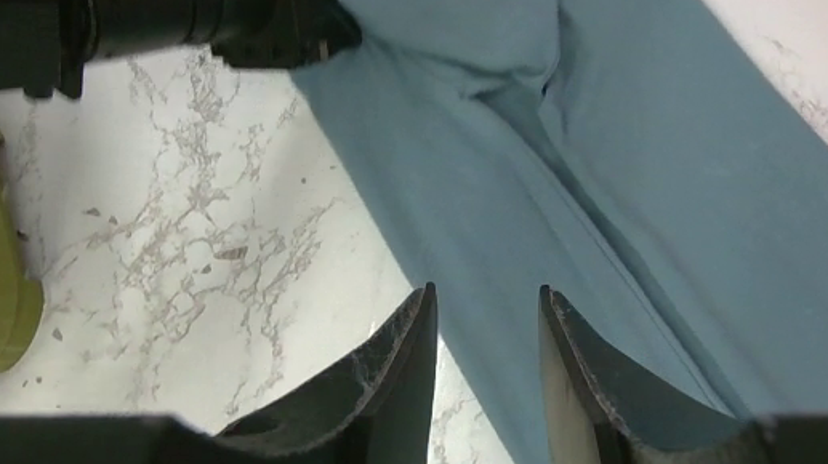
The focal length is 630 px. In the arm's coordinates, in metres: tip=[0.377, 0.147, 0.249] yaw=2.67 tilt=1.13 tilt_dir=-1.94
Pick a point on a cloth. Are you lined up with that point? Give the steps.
Cloth: at (545, 116)
Going straight down, the gripper lands at: (576, 349)
Error right in the picture ~ -0.012 m
Error up in the picture ~ 0.145 m
Picture right, in the arm's axes = (cos(yaw), sin(yaw)) = (cos(2.67), sin(2.67)) = (-0.891, 0.454)
Picture up, in the arm's axes = (-sin(yaw), cos(yaw)) = (-0.454, -0.891)
Move = error right * picture right + error up * picture up = -0.012 * (-0.891, 0.454) + 0.145 * (-0.454, -0.891) = (-0.055, -0.135) m
New position = tip + move = (0.377, 0.147) + (-0.055, -0.135) = (0.322, 0.012) m
Distance to move = sqrt((-0.055)**2 + (-0.135)**2) = 0.146 m
Lined up (within 0.02 m)? 0.146 >= 0.02, so no
